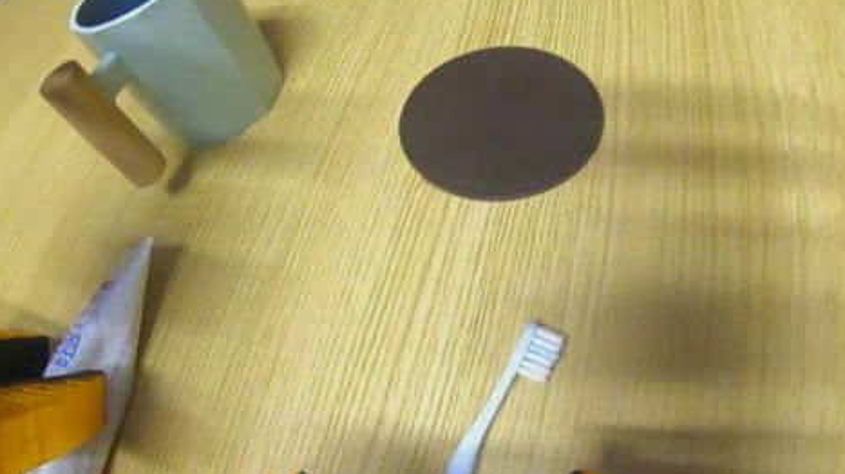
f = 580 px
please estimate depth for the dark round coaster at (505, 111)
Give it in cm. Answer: 23.0 centimetres
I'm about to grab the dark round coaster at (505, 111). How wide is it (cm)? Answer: 8.2 centimetres
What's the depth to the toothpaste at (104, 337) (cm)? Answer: 19.7 centimetres
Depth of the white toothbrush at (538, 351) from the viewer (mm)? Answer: 175 millimetres
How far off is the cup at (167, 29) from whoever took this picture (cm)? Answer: 19.1 centimetres
